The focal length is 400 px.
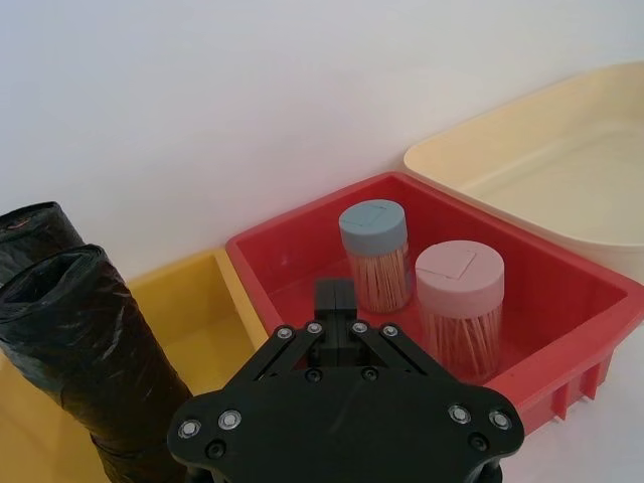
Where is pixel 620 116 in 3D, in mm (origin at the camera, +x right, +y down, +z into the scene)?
(361, -145, 477)

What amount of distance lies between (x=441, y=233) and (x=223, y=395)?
0.256 metres

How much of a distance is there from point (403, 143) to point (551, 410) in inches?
10.70

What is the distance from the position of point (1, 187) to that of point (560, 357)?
0.353 meters

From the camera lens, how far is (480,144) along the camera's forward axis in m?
0.432

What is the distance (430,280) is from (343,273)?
156 millimetres

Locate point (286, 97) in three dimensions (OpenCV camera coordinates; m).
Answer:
(-0.032, -0.119, 0.341)

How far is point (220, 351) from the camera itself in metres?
0.316

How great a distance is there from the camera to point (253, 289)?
0.275m

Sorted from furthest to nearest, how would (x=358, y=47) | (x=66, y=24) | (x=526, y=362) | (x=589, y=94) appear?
(x=589, y=94) > (x=358, y=47) > (x=66, y=24) > (x=526, y=362)

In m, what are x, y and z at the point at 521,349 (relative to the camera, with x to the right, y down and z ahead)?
(0.128, 0.074, 0.254)

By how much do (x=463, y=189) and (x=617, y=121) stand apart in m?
0.226

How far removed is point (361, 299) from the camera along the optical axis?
0.320 metres

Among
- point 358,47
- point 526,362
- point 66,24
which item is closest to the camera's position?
point 526,362

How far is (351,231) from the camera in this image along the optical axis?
0.937 feet

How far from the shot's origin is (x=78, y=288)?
0.149m

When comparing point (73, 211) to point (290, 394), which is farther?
point (73, 211)

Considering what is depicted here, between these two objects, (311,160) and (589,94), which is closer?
(311,160)

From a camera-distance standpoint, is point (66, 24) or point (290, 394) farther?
point (66, 24)

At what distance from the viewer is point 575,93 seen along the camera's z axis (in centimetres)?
46.5

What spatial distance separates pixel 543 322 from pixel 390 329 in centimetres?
15.7

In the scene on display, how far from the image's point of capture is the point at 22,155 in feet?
0.889

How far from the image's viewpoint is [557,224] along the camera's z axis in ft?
1.200
